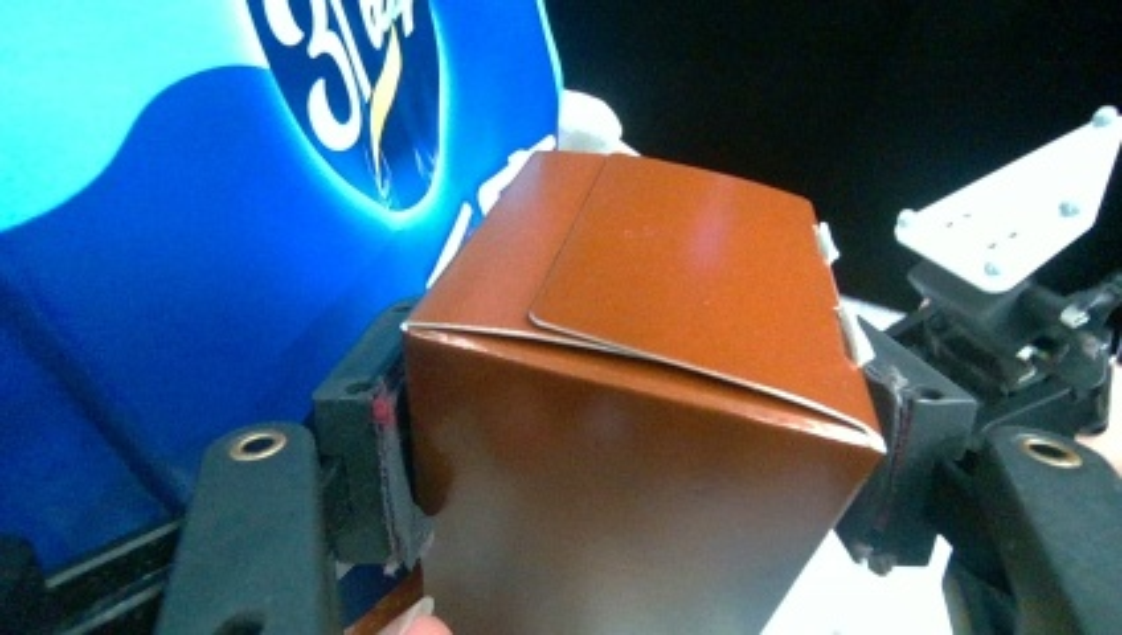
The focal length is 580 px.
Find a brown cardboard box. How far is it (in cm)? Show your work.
Pixel: (636, 398)
Endpoints: (411, 392), (866, 392)
Size in the image = 866 - 411 = 455 px
Actual size: about 5.8 cm
Depth = focal length * actual size / size in the image = 580 * 5.8 / 455 = 7.4 cm
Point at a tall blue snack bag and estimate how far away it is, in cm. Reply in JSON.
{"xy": [160, 289], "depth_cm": 6.0}
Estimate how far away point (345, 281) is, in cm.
8.9
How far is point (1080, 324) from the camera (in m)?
0.186
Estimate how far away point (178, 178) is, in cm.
6.1
